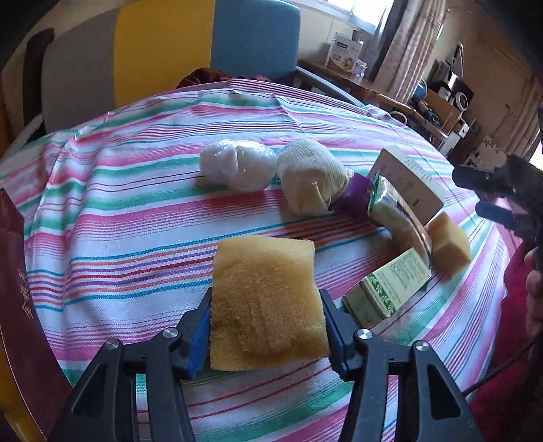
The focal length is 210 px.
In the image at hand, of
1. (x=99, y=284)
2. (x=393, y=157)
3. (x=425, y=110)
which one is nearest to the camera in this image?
(x=99, y=284)

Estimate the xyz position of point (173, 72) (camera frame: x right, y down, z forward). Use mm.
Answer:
(-341, -601, 528)

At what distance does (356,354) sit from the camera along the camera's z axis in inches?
2.63

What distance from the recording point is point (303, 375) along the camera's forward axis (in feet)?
0.334

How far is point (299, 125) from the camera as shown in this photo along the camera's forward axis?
0.928 ft

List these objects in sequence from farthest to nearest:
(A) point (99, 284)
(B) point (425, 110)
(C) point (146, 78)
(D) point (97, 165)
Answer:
(B) point (425, 110) > (C) point (146, 78) > (D) point (97, 165) > (A) point (99, 284)

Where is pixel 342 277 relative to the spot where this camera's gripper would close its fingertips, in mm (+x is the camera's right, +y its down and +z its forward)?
(57, -5, 18)

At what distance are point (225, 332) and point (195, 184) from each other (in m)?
0.134

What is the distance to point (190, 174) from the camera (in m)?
0.179

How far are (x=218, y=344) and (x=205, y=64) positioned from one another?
860 mm

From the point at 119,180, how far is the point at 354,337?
21.7 cm

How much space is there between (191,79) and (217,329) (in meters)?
0.584

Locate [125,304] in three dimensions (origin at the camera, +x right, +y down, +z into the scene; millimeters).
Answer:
(-88, 41, 103)

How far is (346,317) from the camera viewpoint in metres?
0.084

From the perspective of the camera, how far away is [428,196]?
17.7 cm

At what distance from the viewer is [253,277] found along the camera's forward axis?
94 mm

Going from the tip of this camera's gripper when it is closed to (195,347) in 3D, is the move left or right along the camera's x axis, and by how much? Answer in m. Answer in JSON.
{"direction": "left", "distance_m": 0.028}

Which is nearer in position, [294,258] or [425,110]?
[294,258]

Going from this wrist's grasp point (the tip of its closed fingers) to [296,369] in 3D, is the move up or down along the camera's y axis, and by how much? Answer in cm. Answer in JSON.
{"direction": "down", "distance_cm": 4.2}

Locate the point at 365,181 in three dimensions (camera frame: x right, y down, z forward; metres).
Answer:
(0.092, -0.052, 0.173)

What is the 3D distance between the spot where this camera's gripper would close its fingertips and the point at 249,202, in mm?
78

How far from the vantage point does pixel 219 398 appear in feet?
0.282

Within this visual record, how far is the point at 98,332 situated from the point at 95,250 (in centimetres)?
5.9

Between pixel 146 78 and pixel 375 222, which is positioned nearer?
pixel 375 222

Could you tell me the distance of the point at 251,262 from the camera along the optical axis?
0.098m

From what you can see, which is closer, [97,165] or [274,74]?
[97,165]

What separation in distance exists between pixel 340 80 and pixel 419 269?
3.105 ft
